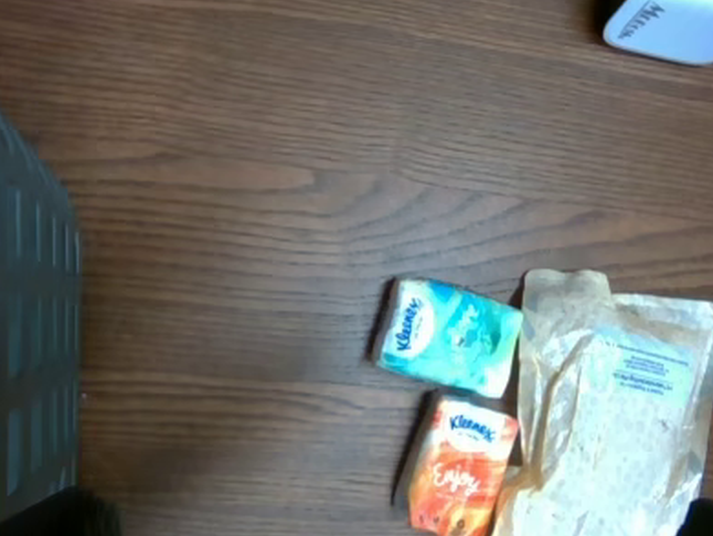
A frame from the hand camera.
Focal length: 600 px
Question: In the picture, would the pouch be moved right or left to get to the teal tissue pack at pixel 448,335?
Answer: left

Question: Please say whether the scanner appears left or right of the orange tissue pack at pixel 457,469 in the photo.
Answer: right

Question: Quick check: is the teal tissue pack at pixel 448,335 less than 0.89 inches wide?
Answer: no

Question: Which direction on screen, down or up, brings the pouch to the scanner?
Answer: up

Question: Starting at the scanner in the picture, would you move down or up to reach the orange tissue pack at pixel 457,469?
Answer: down

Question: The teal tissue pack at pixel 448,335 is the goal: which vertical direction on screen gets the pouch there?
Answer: up

